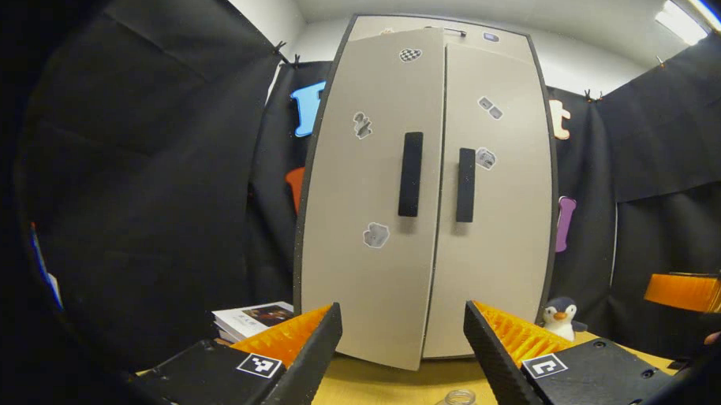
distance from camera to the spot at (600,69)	114.6 cm
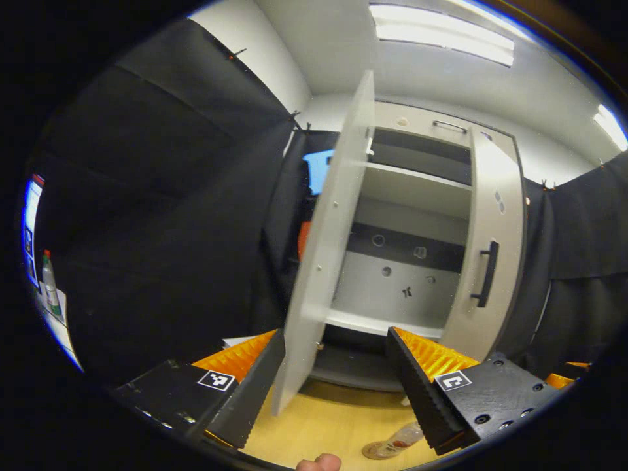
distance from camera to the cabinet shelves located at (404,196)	61.8 cm
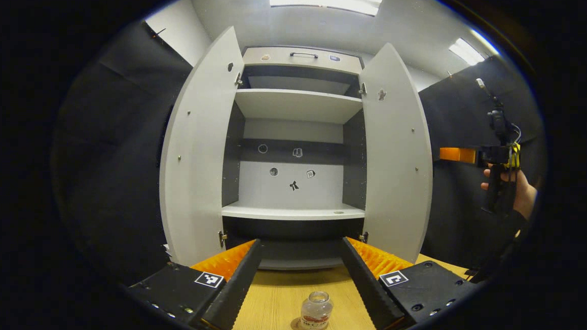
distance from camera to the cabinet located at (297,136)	72.8 cm
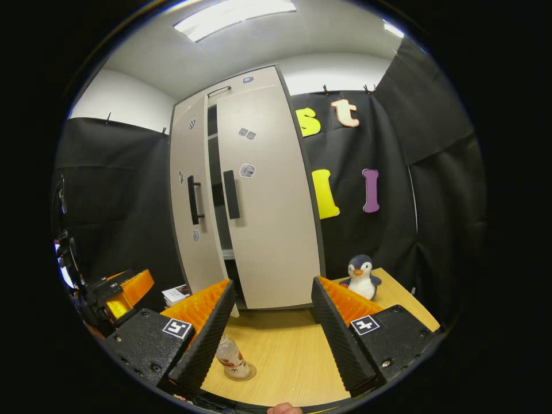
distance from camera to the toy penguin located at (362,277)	49.7 cm
